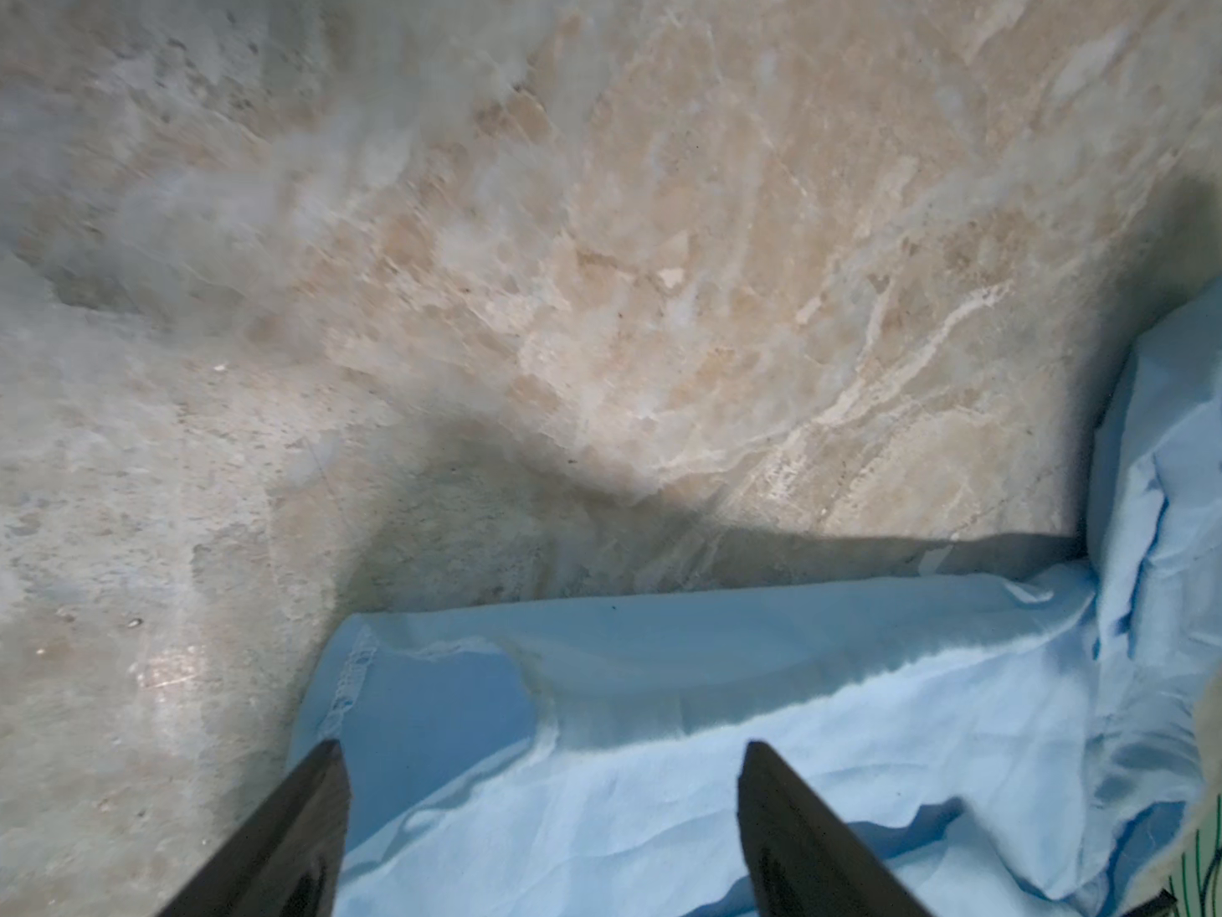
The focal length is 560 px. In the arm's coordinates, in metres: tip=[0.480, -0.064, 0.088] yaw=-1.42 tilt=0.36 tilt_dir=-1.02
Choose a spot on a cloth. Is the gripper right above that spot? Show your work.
Cloth: pixel (980, 708)
Where the gripper would land: (446, 537)
Offset right in the picture ≈ 0.280 m
Offset up in the picture ≈ -0.144 m
Picture right, in the arm's axes = (cos(yaw), sin(yaw)) = (cos(-1.42), sin(-1.42)) = (0.150, -0.989)
Picture up, in the arm's axes = (-sin(yaw), cos(yaw)) = (0.989, 0.150)
Move = offset right × picture right + offset up × picture up = 0.280 × (0.150, -0.989) + (-0.144) × (0.989, 0.150) = (-0.100, -0.299) m
Goal = tip + move = (0.480, -0.064) + (-0.100, -0.299) = (0.380, -0.363) m
Length of the move = √((-0.100)² + (-0.299)²) = 0.315 m
Lined up (within 0.02 m)? 0.315 ≥ 0.02, so no
